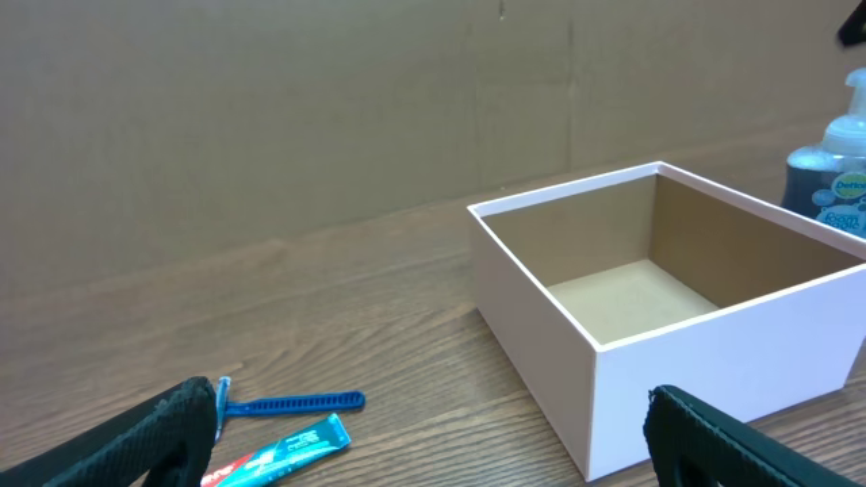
### Reading the scene left to right like a line of text, which comes first, the bottle at (x=826, y=187) or the toothpaste at (x=320, y=440)?
the toothpaste

### If the toothpaste at (x=320, y=440) rolls and bumps the bottle at (x=826, y=187), does the bottle at (x=826, y=187) get pushed right or left as the camera sees it?
right

